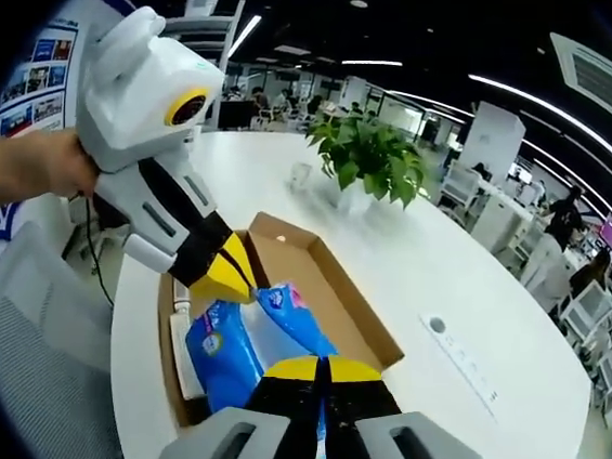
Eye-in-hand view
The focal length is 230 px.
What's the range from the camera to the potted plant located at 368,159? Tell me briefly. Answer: Around 23.0 inches.
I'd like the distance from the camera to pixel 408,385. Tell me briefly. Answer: Depth: 10.9 inches.
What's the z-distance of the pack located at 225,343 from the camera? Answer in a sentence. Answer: That's 5.0 inches.
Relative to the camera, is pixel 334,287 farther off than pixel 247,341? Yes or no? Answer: yes
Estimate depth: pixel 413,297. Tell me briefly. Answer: 17.8 inches or so.
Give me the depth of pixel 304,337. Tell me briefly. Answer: Roughly 5.1 inches.
